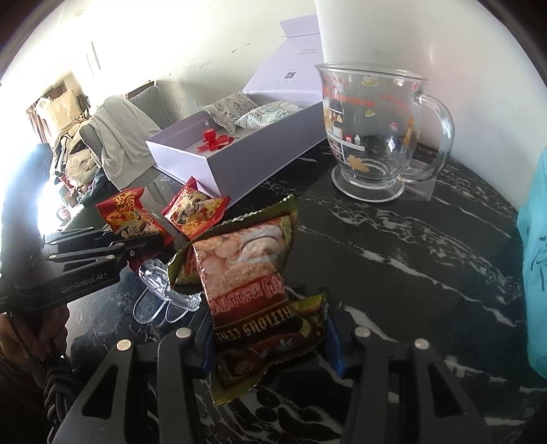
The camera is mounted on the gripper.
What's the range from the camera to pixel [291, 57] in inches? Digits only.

12.3

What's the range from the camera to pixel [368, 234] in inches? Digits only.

6.1

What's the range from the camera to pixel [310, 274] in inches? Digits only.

5.6

